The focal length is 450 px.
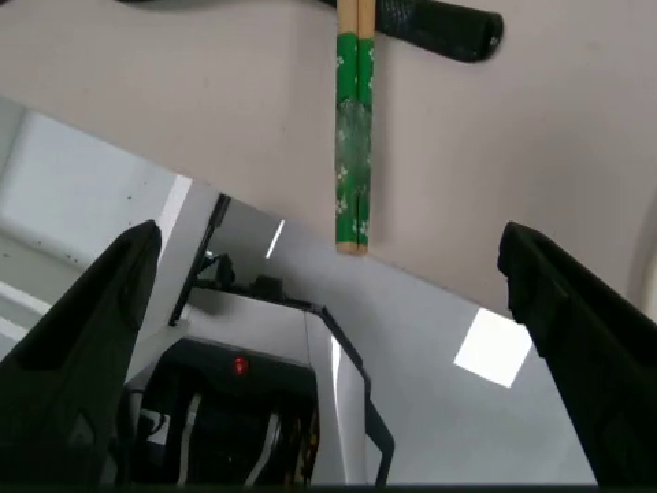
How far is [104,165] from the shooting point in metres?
0.600

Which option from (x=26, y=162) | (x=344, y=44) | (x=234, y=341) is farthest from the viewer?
(x=234, y=341)

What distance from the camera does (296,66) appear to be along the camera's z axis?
0.618ft

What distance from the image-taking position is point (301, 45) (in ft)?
0.615

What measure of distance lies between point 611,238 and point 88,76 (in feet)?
0.775

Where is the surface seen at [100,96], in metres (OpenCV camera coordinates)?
(-0.101, -0.066, 0.190)

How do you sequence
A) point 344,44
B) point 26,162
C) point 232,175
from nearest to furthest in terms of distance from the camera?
point 344,44
point 232,175
point 26,162

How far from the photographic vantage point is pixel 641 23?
7.37 inches

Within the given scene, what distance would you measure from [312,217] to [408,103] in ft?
0.206

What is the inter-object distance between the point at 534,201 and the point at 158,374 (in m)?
0.757

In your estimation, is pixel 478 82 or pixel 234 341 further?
pixel 234 341

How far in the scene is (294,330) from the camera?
30.02 inches

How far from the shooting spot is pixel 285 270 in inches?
38.57

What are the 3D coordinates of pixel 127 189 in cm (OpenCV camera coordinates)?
(-27.7, -7.7, 59.3)

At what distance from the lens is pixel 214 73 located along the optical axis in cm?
18.9

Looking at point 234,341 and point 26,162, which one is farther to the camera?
point 234,341

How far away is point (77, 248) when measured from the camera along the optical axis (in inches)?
24.36

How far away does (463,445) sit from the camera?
1.064 m

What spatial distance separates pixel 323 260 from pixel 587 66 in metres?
0.799

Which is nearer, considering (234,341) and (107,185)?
(107,185)

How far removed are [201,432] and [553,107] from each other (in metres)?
0.829

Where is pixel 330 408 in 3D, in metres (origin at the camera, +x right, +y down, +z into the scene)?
(0.000, 0.283, 0.775)

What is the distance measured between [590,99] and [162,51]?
0.181m
